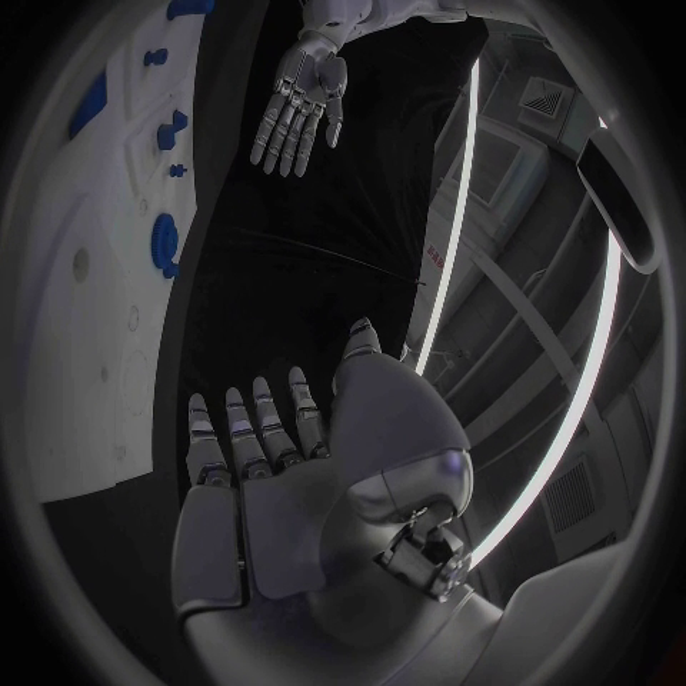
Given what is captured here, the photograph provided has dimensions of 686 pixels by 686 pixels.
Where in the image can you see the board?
(100, 286)

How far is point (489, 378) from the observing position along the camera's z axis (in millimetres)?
1874

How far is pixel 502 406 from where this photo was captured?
1.684m

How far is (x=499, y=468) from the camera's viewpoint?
173.9 centimetres

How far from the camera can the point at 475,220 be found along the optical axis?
60.71 inches

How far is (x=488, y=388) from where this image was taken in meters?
1.891

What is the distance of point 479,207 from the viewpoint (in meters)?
1.486

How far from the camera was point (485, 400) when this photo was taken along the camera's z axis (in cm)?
192.1
